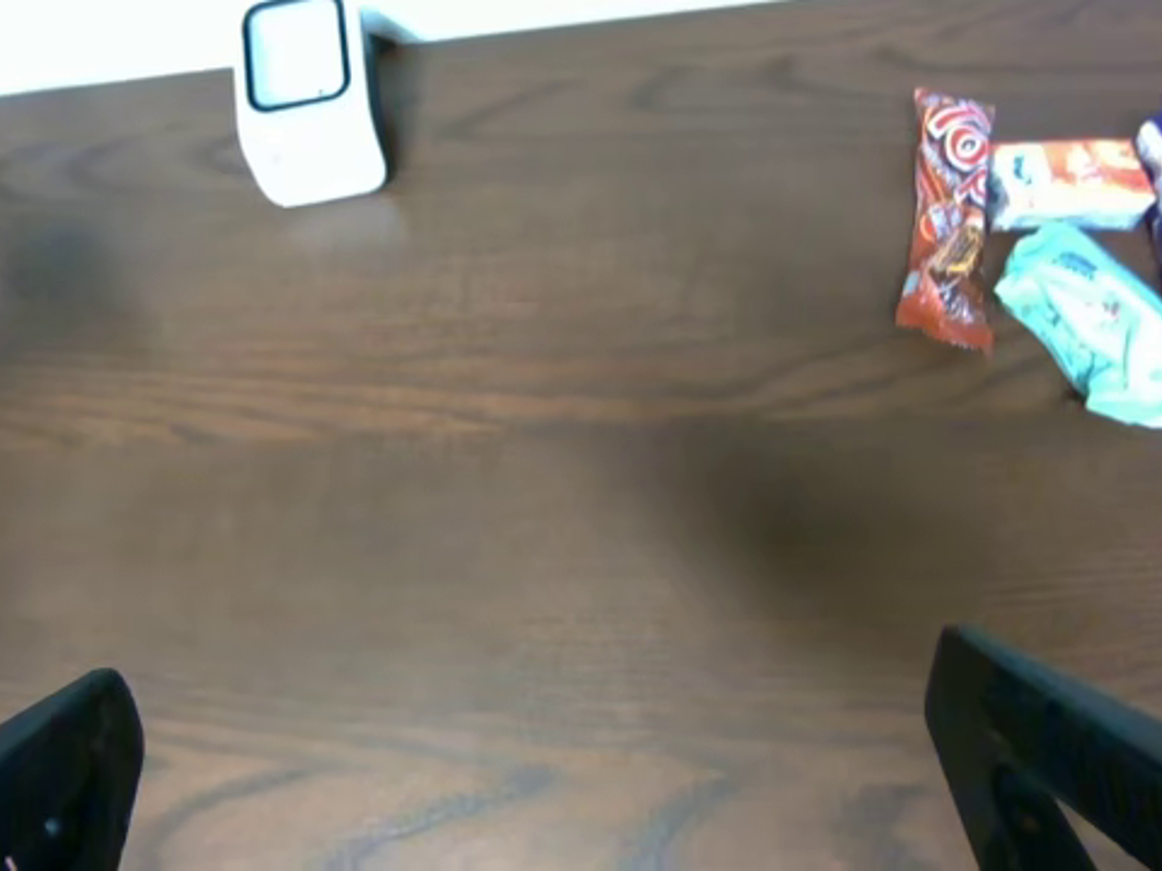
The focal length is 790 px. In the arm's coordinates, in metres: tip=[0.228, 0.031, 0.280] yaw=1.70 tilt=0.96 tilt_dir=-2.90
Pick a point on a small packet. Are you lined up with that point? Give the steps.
Small packet: at (942, 293)
Going straight down, the gripper lands at: (612, 838)
Offset right in the image: about 0.189 m
Offset up in the image: about 0.254 m
Image right, in the arm's axes = (cos(yaw), sin(yaw)) = (cos(1.70), sin(1.70)) = (-0.129, 0.992)
Image up, in the arm's axes = (-sin(yaw), cos(yaw)) = (-0.992, -0.129)
Move = offset right * image right + offset up * image up = 0.189 * (-0.129, 0.992) + 0.254 * (-0.992, -0.129) = (-0.276, 0.155) m
New position = tip + move = (0.228, 0.031) + (-0.276, 0.155) = (-0.048, 0.186) m
Length of the move = sqrt((-0.276)^2 + 0.155^2) = 0.317 m
Lined up (within 0.02 m)? 0.317 >= 0.02, so no
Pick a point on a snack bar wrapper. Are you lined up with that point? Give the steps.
Snack bar wrapper: at (1131, 361)
Going straight down, the gripper lands at: (612, 838)
Offset right in the image: about 0.256 m
Offset up in the image: about 0.197 m
Image right, in the arm's axes = (cos(yaw), sin(yaw)) = (cos(1.70), sin(1.70)) = (-0.129, 0.992)
Image up, in the arm's axes = (-sin(yaw), cos(yaw)) = (-0.992, -0.129)
Move = offset right * image right + offset up * image up = 0.256 * (-0.129, 0.992) + 0.197 * (-0.992, -0.129) = (-0.228, 0.229) m
New position = tip + move = (0.228, 0.031) + (-0.228, 0.229) = (0.000, 0.260) m
Length of the move = sqrt((-0.228)^2 + 0.229^2) = 0.323 m
Lined up (within 0.02 m)? 0.323 >= 0.02, so no
